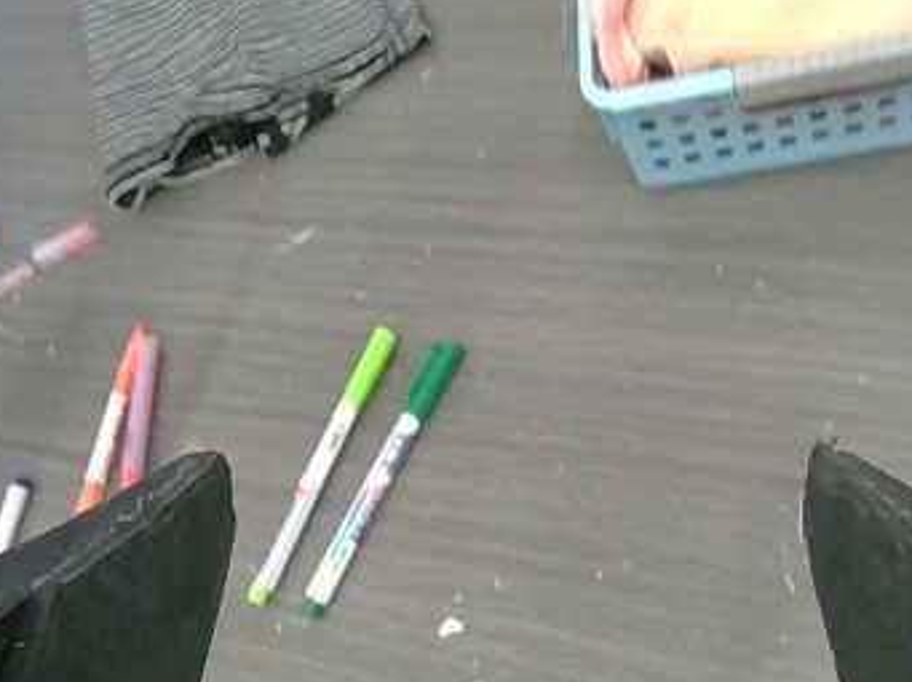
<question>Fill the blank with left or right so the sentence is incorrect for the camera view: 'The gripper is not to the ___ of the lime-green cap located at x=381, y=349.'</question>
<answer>right</answer>
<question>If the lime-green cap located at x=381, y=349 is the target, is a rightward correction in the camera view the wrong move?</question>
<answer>yes</answer>
